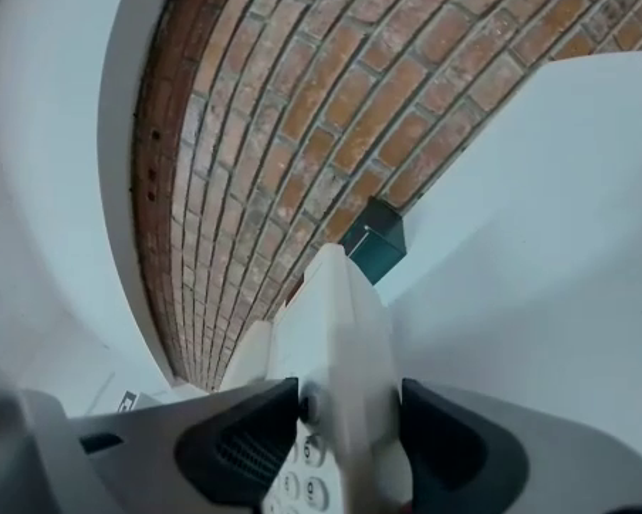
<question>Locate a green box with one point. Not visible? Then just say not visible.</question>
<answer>(375, 239)</answer>
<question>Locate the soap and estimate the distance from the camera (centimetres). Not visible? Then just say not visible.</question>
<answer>not visible</answer>
